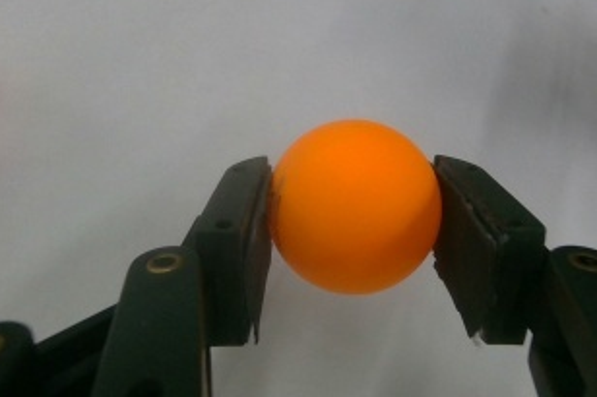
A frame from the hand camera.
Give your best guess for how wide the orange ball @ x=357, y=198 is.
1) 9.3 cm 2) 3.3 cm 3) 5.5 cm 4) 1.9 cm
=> 2
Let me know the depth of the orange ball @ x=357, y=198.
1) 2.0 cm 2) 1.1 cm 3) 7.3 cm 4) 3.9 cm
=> 3
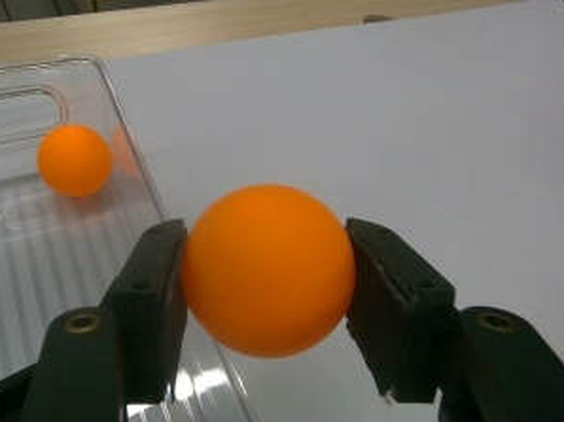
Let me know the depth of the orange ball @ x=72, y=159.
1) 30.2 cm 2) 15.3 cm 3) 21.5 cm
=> 3
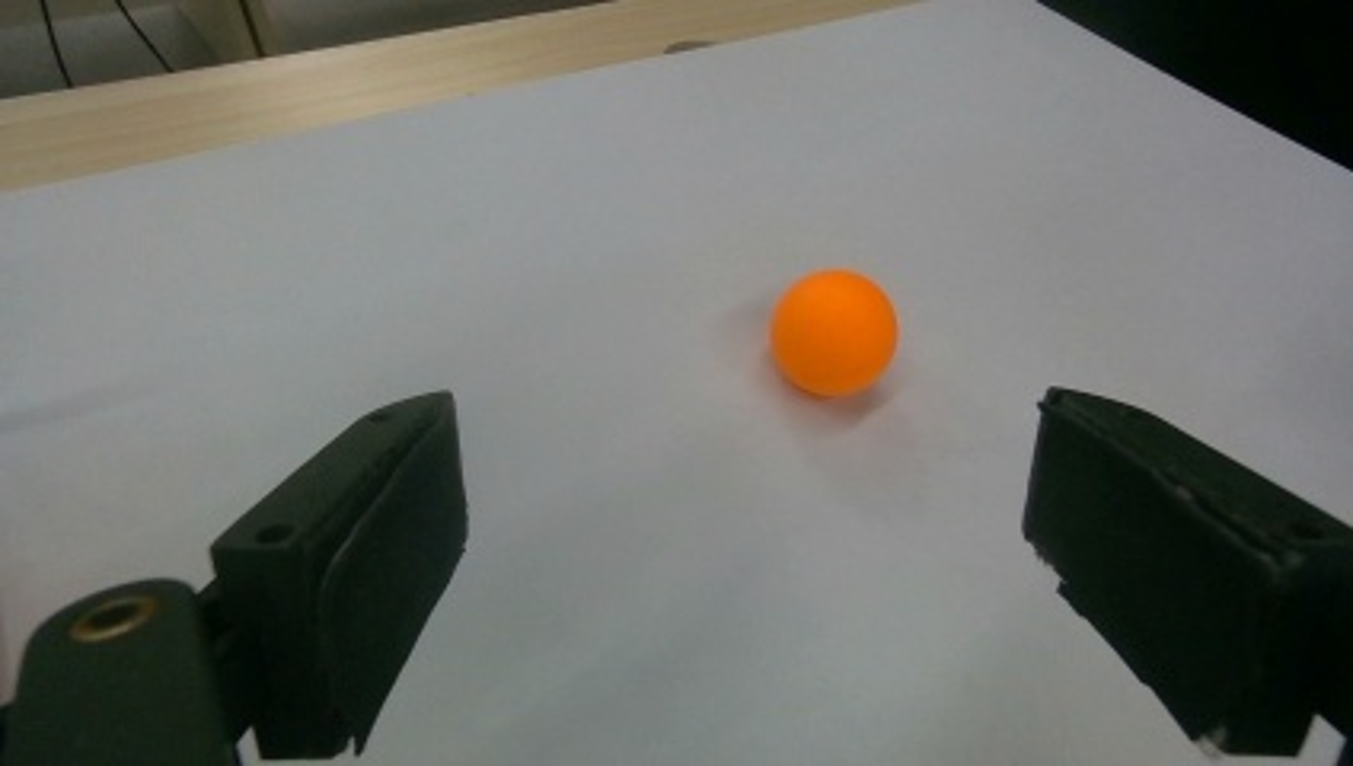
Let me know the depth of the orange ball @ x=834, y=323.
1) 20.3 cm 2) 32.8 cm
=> 1
